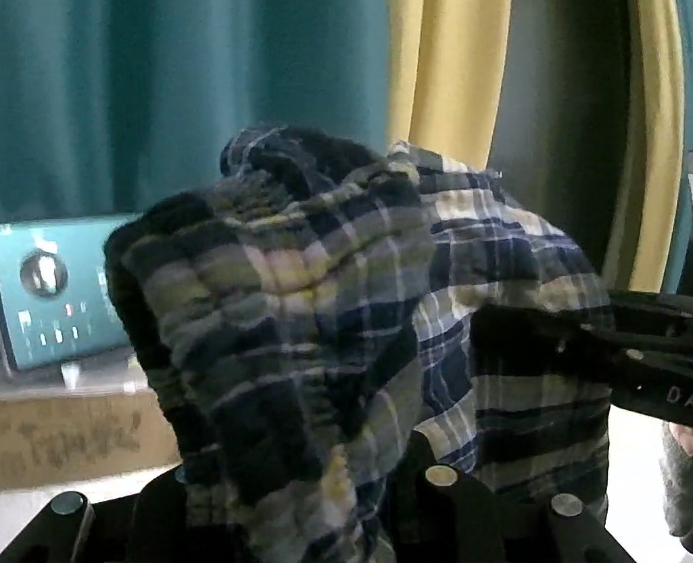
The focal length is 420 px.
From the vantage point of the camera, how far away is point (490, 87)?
1.978 ft

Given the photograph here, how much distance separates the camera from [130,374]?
348 mm

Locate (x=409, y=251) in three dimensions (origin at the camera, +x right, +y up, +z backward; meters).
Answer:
(0.013, 0.006, -0.083)

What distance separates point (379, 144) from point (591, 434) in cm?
42.7

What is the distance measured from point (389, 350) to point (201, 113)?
1.481ft

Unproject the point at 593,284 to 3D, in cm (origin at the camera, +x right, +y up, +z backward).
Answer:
(10.8, -0.1, -15.9)

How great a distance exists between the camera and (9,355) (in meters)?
0.28

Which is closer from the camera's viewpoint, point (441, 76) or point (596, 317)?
point (596, 317)

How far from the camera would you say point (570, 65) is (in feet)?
2.92

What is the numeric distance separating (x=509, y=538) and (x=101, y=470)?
0.43 m

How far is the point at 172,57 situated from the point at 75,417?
15.93 inches

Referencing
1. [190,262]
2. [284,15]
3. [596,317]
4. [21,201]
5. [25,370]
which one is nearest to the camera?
[190,262]

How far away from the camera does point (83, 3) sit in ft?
1.07

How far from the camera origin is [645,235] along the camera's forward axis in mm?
895

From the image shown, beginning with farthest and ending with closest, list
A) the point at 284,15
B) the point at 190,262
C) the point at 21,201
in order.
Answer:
the point at 284,15, the point at 21,201, the point at 190,262

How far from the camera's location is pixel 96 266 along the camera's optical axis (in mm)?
380

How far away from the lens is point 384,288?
3.07 inches

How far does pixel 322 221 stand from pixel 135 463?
42.9cm

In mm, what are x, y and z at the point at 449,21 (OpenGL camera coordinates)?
(170, 410, -550)

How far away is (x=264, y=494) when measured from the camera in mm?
57

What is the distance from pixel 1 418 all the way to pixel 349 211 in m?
0.39

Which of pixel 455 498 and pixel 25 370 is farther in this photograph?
pixel 25 370

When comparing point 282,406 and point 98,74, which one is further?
point 98,74
